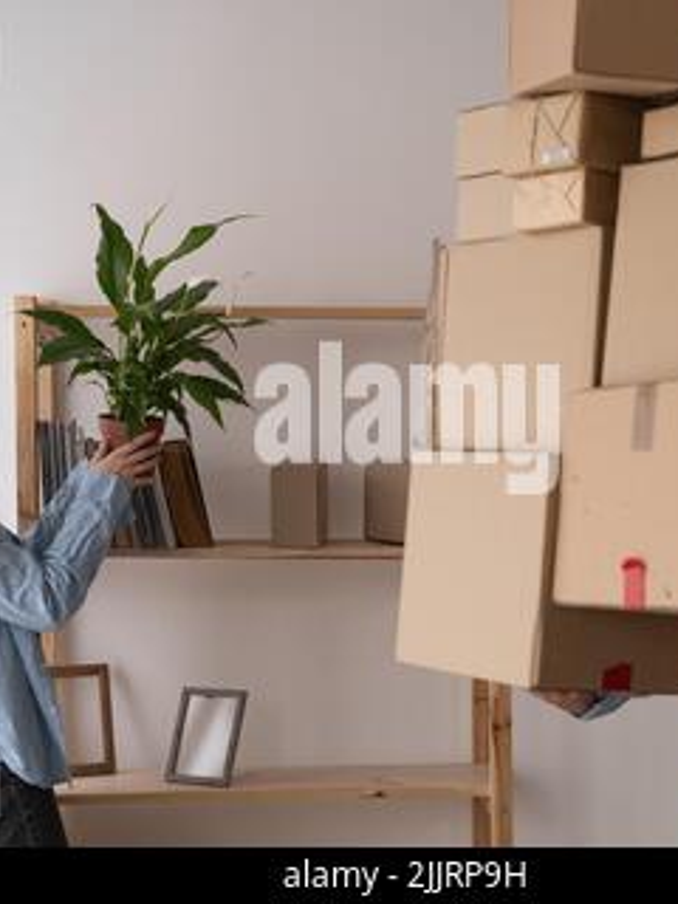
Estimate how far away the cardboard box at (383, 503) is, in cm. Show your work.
Opposite edges: (386, 464), (386, 544)
Actual span ≈ 16.5 cm
Apparent span = 544 - 464 = 80 px
Focal length ≈ 1570 px
Distance from the camera = focal length · actual span / apparent span = 1570 · 16.5 / 80 = 323.8 cm
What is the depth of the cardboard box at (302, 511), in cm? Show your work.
Opposite edges: (298, 464), (298, 548)
Actual span ≈ 17.2 cm
Apparent span = 548 - 464 = 84 px
Distance from the camera = focal length · actual span / apparent span = 1570 · 17.2 / 84 = 321.5 cm
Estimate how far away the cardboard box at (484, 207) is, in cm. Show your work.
Opposite edges: (484, 175), (484, 238)
Actual span ≈ 7.3 cm
Apparent span = 238 - 175 = 63 px
Distance from the camera = focal length · actual span / apparent span = 1570 · 7.3 / 63 = 181.9 cm
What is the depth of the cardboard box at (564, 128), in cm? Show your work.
Opposite edges: (505, 135), (640, 126)
Actual span ≈ 14.4 cm
Apparent span = √((640 - 505)² + (135 - 126)²) = 135 px
Distance from the camera = focal length · actual span / apparent span = 1570 · 14.4 / 135 = 167.5 cm
